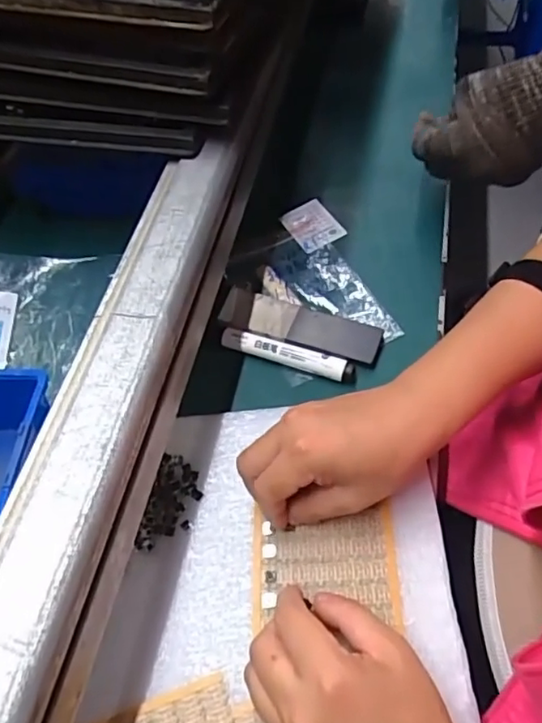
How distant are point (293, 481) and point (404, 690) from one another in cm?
11.0

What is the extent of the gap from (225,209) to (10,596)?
0.869 ft

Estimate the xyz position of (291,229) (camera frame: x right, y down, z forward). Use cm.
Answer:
(1.9, -12.2, 52.3)

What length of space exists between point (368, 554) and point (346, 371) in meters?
0.13

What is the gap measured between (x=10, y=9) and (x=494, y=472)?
458 mm

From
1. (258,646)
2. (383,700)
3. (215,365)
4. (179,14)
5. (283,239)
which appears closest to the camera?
(383,700)

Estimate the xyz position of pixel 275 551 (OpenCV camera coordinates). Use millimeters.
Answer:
(4, 115, 361)

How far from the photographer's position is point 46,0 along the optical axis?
369 mm

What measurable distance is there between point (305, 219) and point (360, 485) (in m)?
0.29

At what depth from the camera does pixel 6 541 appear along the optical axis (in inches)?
10.86

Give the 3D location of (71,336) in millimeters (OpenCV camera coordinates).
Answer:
(-162, -21, 479)

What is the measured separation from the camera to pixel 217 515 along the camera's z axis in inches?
14.99

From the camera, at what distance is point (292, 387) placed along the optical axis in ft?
1.43

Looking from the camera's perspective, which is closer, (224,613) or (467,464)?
(224,613)

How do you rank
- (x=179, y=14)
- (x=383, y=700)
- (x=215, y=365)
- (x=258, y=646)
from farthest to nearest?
(x=215, y=365) > (x=179, y=14) > (x=258, y=646) > (x=383, y=700)

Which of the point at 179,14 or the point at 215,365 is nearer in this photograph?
the point at 179,14

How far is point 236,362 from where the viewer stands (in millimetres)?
451

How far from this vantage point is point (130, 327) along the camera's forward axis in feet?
1.09

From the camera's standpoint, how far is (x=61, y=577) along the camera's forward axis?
0.26 meters

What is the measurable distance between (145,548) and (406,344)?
23.4cm

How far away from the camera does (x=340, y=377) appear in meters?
0.42

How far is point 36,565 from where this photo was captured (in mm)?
266

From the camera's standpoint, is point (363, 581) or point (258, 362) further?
point (258, 362)
